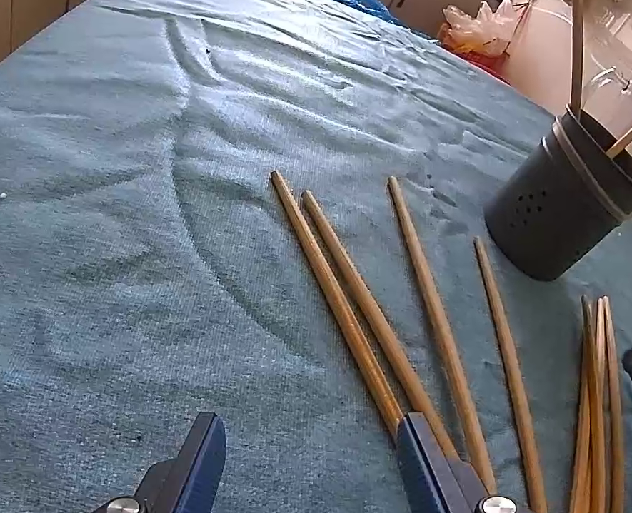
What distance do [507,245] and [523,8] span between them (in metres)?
1.244

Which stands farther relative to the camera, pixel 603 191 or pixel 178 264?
pixel 603 191

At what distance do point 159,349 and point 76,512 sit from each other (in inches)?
2.60

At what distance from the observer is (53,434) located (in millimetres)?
114

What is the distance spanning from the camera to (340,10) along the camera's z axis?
484mm

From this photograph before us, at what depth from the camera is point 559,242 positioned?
25.3 cm

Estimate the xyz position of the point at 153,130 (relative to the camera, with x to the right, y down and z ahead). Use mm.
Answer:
(-87, -70, 222)

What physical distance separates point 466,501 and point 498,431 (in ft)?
0.414

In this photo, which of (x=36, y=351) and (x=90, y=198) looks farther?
(x=90, y=198)

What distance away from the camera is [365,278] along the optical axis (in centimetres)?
21.1

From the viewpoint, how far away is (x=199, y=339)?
0.520 feet

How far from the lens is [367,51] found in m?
0.416

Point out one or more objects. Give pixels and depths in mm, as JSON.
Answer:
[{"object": "blue cloth", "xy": [66, 233], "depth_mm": 162}, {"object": "dark round holder", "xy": [565, 212], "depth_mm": 239}]

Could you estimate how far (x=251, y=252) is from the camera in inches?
7.62

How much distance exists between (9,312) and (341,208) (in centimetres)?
17.0

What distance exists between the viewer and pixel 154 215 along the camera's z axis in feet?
0.612

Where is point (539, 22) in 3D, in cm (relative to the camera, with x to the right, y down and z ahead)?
(63.6, -69.7, 102.1)

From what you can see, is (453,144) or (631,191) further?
(453,144)
